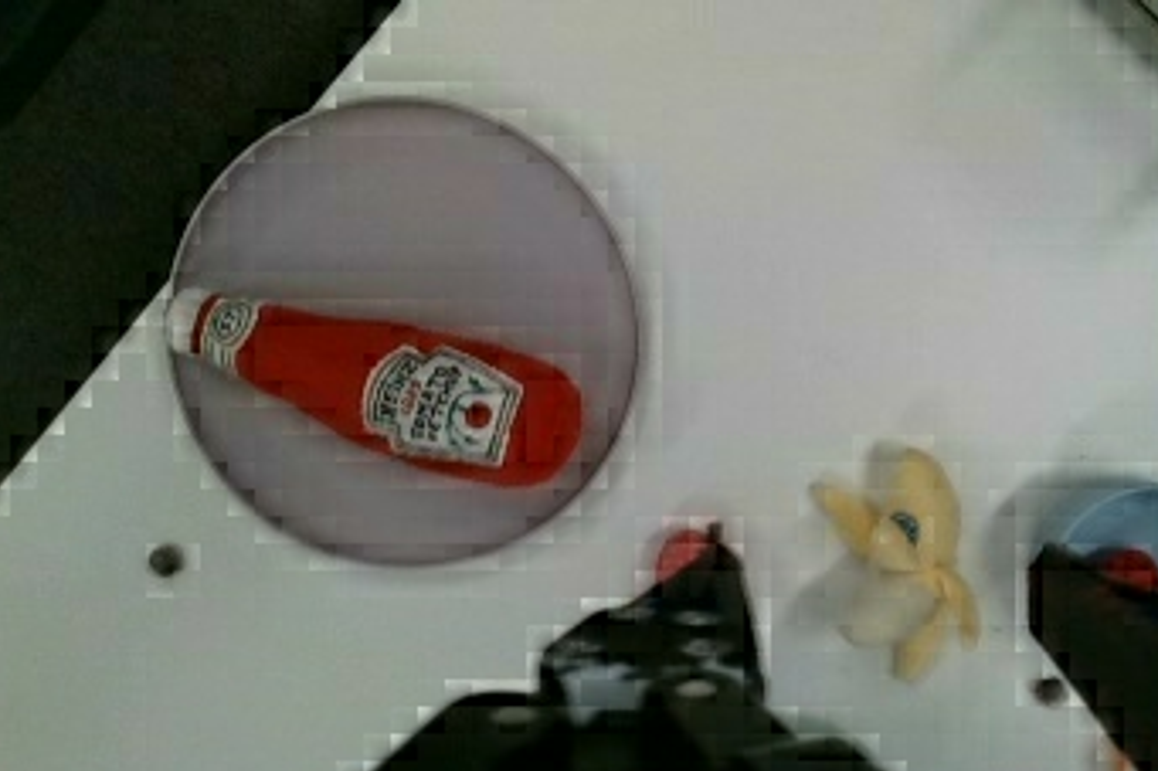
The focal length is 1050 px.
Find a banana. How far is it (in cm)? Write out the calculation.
Location: (898, 551)
Edge pixels: (876, 461), (925, 669)
Span in the image = sqrt((925 - 876)^2 + (669 - 461)^2) = 214 px
Physical span ≈ 11.7 cm
Depth = focal length * physical span / span in the image = 1050 * 11.7 / 214 = 57.4 cm
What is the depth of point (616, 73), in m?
0.581
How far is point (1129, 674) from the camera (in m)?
0.148
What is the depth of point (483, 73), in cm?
57.8
